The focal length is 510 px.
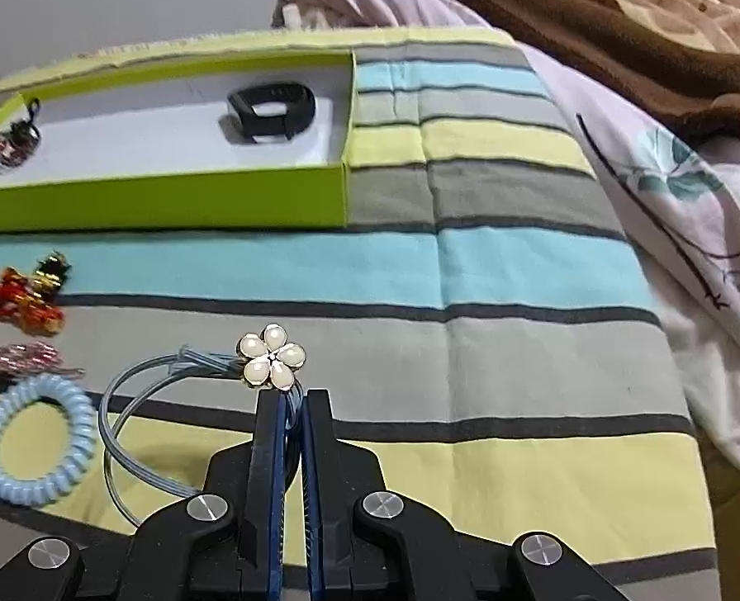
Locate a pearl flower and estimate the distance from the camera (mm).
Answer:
(270,358), 129 mm

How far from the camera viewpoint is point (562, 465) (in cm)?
15.3

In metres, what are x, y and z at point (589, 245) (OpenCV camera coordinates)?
(0.104, -0.024, 0.224)

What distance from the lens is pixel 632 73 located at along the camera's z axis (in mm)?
507

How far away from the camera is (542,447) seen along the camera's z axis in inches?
6.23

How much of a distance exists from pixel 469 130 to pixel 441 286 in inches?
5.03

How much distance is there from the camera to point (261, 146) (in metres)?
0.28

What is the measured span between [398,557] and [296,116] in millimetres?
264

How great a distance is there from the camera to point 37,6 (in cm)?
93.5

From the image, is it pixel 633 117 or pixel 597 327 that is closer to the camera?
pixel 597 327

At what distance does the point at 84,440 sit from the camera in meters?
0.15

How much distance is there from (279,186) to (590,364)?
14.9 cm

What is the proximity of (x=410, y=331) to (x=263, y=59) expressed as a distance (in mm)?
233

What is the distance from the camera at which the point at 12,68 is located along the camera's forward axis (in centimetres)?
100.7

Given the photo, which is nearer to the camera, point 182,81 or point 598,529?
point 598,529

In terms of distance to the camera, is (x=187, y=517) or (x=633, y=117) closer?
(x=187, y=517)

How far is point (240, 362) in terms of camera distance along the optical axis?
132mm

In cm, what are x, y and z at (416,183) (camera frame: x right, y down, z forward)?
(2.5, -6.0, 25.7)
